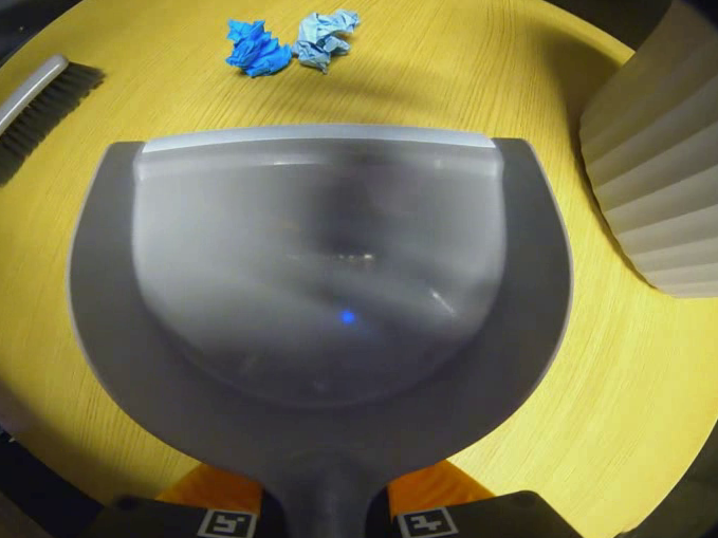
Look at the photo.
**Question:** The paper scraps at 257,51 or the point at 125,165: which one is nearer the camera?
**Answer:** point at 125,165

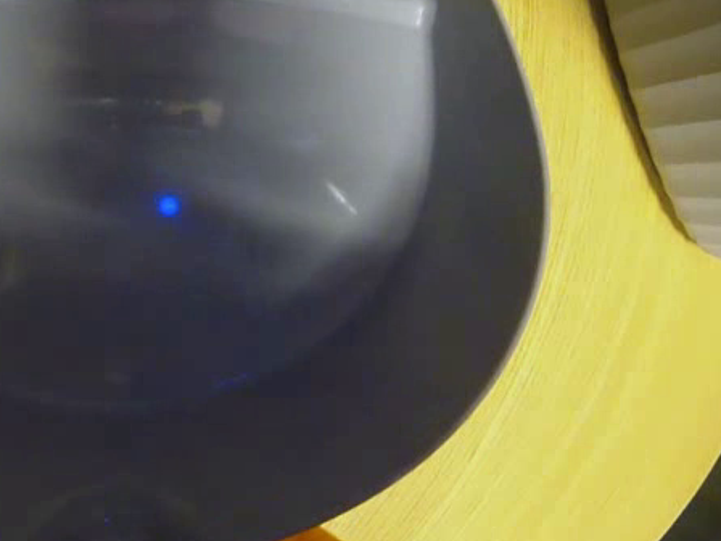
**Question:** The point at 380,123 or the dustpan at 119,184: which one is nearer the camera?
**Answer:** dustpan at 119,184

